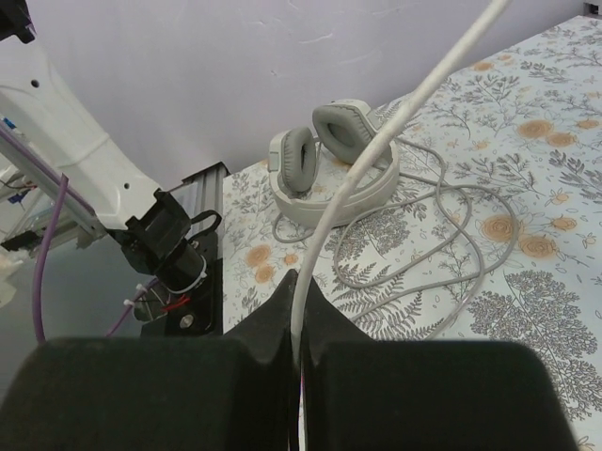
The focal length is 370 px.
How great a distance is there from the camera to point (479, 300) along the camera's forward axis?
0.345m

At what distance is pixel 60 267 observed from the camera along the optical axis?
2.400ft

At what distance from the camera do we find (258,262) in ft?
1.659

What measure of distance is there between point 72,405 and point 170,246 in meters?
0.437

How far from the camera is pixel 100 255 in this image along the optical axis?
27.72 inches

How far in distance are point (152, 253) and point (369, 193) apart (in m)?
0.268

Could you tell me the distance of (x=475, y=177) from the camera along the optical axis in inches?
18.16

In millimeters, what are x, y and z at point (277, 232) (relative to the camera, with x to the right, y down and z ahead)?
(-34, 4, 536)

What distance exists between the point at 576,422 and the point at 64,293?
0.734 metres

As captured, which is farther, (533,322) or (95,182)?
(95,182)

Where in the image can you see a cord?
(375, 141)

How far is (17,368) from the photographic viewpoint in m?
0.547

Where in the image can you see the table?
(545, 85)

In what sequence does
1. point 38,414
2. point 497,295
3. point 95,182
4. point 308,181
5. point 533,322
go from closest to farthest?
point 38,414
point 533,322
point 497,295
point 95,182
point 308,181

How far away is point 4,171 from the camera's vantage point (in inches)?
37.17

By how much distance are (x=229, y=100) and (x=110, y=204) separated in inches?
14.63

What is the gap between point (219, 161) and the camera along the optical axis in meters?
0.757

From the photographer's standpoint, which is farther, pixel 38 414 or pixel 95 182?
pixel 95 182

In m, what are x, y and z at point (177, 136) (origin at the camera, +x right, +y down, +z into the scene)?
(-0.240, -0.180, 0.714)
